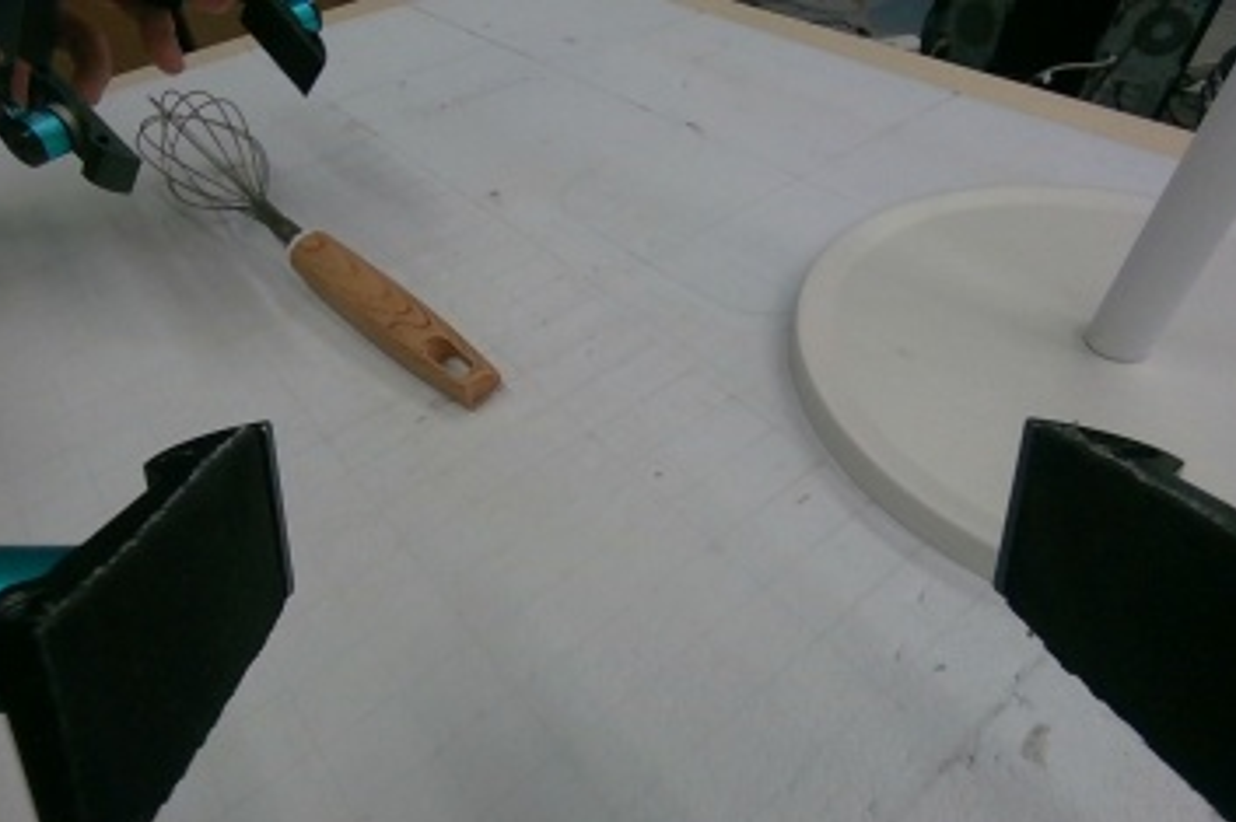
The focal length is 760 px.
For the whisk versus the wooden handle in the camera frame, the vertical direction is up.
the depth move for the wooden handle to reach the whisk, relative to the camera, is farther
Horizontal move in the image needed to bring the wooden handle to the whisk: left.
